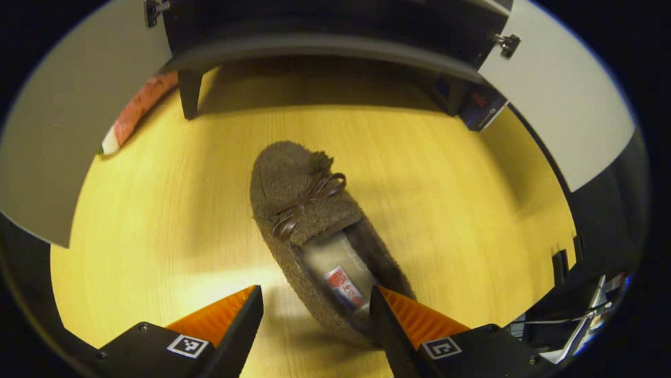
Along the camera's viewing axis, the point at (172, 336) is 54 millimeters out.
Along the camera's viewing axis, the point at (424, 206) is 225 millimeters out.
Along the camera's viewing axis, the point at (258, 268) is 174 millimeters out.
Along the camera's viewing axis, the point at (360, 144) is 259 millimeters out.
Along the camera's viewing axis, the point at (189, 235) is 176 millimeters out.
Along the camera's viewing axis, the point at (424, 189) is 236 millimeters out.
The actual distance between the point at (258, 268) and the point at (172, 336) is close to 120 millimeters.
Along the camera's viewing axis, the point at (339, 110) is 287 millimeters out.
